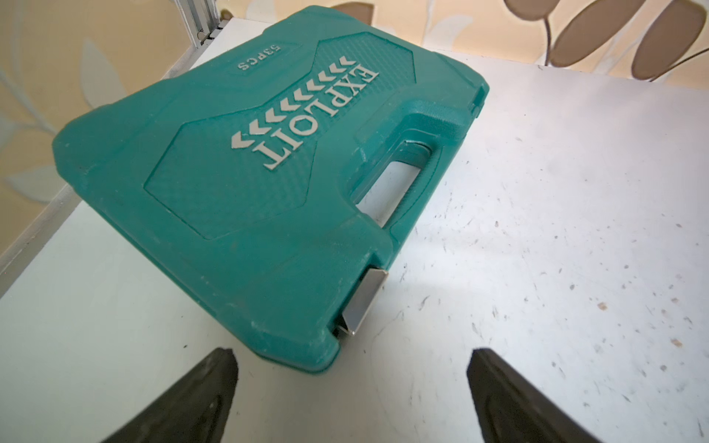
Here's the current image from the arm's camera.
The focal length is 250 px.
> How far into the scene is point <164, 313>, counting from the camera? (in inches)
5.6
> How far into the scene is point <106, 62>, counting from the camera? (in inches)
9.7
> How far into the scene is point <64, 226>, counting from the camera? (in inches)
6.4
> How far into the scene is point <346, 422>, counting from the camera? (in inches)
4.9
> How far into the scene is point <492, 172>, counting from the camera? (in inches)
8.9
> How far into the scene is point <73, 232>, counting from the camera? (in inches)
6.4
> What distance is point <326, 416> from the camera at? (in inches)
4.9
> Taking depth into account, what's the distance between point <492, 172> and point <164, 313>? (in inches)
10.4
